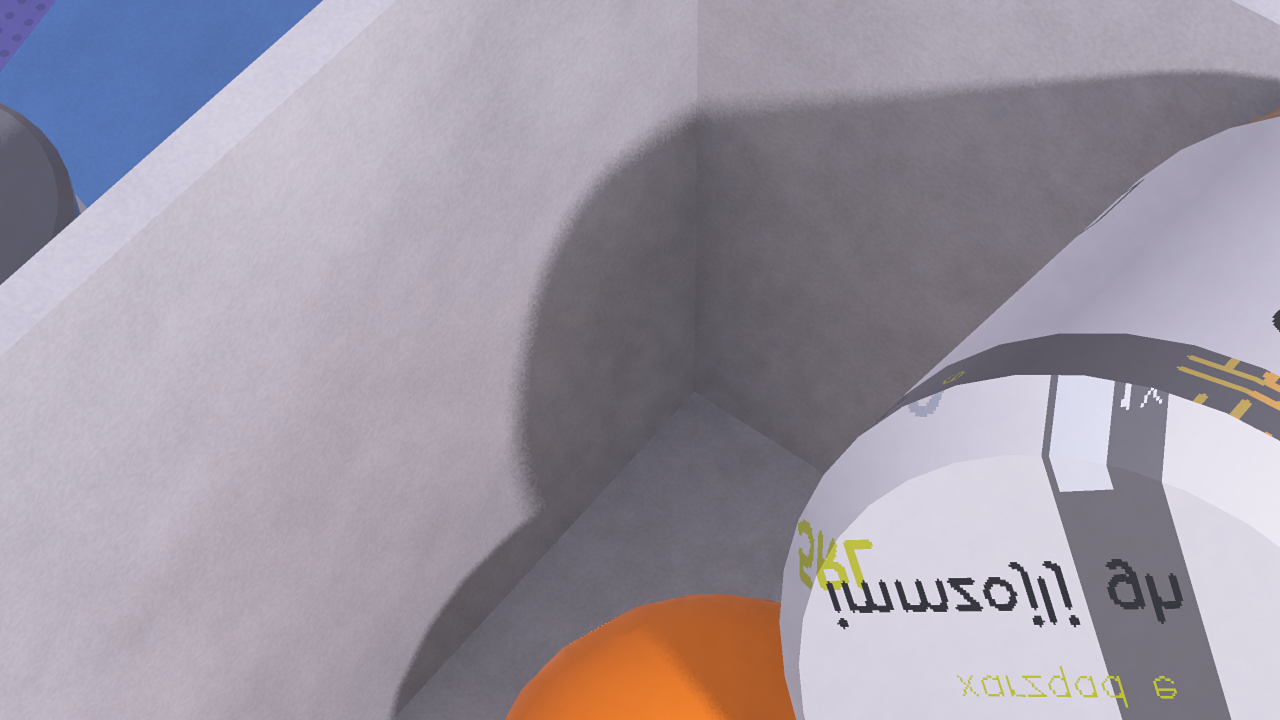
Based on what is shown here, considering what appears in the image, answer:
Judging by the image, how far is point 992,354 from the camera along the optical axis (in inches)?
10.68

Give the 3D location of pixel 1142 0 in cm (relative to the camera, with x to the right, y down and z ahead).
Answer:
(6.7, -4.8, 34.7)

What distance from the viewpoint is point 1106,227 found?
303mm

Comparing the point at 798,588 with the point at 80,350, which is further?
the point at 80,350

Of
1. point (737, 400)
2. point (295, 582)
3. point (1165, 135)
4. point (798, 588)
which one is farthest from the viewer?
point (737, 400)

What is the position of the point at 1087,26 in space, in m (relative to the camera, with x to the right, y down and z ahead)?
(0.062, -0.046, 0.357)

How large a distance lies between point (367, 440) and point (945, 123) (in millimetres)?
100

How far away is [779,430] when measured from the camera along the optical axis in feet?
1.616

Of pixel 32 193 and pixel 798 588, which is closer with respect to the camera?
pixel 798 588

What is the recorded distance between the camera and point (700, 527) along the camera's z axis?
48.6cm

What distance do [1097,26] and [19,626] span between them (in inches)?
6.54

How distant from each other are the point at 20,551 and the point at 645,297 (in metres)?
0.154

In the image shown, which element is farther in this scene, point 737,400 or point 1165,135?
point 737,400

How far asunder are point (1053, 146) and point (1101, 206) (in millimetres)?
12

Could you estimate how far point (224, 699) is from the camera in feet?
1.323

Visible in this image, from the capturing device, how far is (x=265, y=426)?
36.8 centimetres

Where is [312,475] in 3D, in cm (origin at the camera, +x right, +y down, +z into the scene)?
(-4.9, 1.7, 38.8)

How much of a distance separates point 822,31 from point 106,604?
13.8 cm

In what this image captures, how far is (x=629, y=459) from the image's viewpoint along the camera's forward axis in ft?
1.620

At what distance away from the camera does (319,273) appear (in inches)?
14.11

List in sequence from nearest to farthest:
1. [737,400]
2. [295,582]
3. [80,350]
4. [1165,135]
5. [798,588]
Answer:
[798,588] → [80,350] → [1165,135] → [295,582] → [737,400]

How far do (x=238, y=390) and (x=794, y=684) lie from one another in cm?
10.2

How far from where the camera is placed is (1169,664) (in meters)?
0.259
